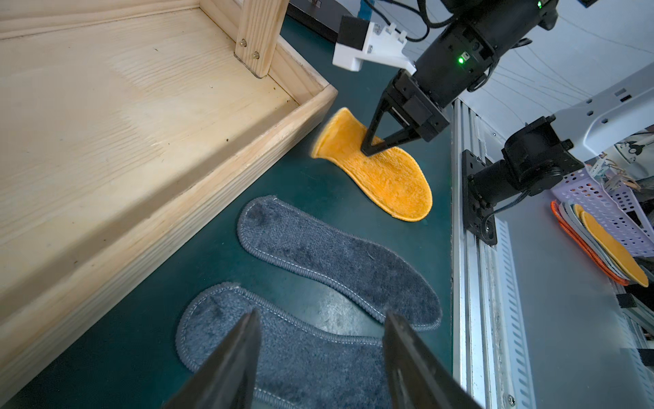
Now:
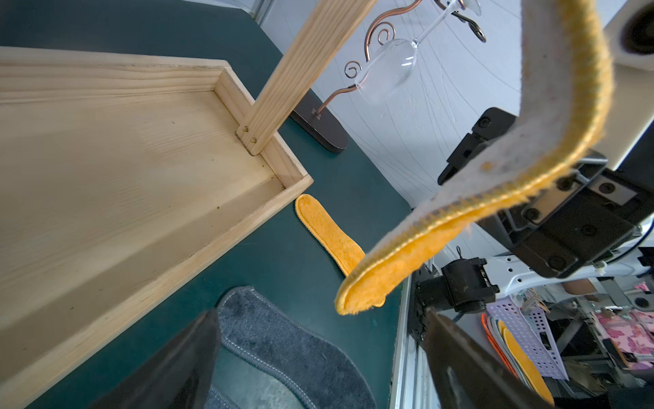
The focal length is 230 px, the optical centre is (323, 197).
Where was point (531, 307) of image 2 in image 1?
[614, 188]
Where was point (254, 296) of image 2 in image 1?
[278, 205]
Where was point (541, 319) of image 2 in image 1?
[628, 198]
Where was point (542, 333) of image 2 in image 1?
[629, 213]
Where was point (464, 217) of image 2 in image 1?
moved
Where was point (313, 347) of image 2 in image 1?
[356, 249]
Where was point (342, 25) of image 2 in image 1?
out of view
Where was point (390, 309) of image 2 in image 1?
[441, 208]
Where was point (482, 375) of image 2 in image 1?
on the gripper
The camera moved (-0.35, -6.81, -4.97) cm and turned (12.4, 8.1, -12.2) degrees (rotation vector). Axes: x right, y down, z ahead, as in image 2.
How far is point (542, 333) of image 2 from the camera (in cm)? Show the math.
In image 1: (629, 213)
Lens distortion: small, but non-square pixels can throw off triangulation
Depth by eye ≈ 84.0 cm
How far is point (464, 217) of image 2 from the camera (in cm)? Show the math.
In image 1: it moved, so can't triangulate
Depth by eye ≈ 8.0 cm
